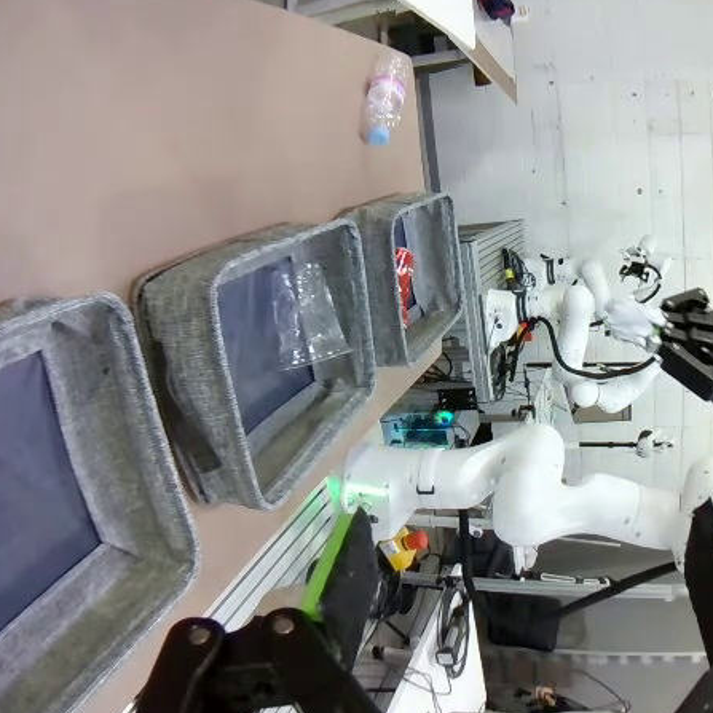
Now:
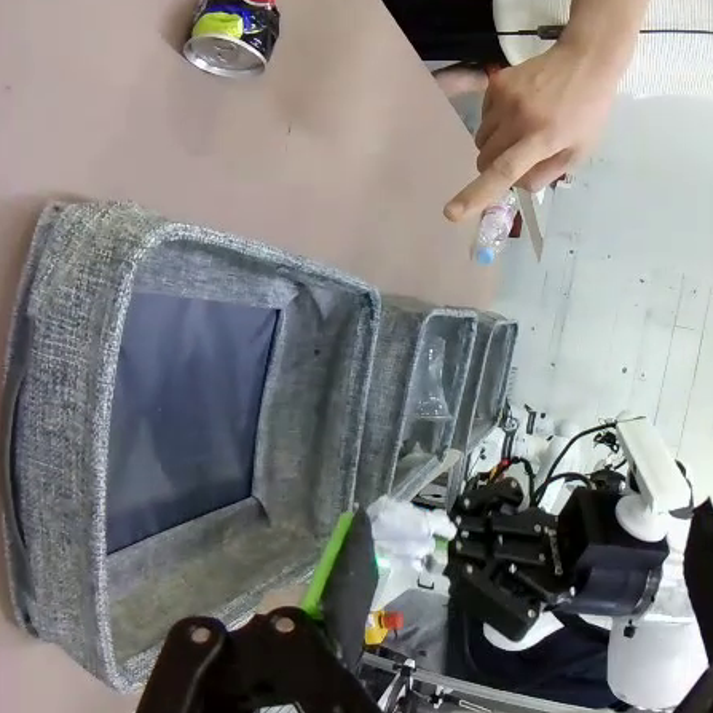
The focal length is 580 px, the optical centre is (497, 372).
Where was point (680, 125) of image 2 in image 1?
out of view
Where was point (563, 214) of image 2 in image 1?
[529, 48]
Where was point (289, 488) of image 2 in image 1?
[141, 519]
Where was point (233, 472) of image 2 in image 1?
[72, 529]
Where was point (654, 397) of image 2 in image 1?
[678, 213]
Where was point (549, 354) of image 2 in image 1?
[558, 193]
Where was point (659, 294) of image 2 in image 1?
[656, 104]
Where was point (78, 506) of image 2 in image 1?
out of view
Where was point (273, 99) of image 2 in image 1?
out of view
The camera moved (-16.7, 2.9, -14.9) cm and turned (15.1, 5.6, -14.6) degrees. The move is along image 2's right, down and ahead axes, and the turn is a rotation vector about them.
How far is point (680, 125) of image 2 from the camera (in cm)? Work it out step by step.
Match in image 1: out of view, so can't triangulate
Depth ≈ 291.5 cm
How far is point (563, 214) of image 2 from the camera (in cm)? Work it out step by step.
Match in image 1: (529, 48)
Lens distortion: too large to triangulate
Depth ≈ 387.7 cm
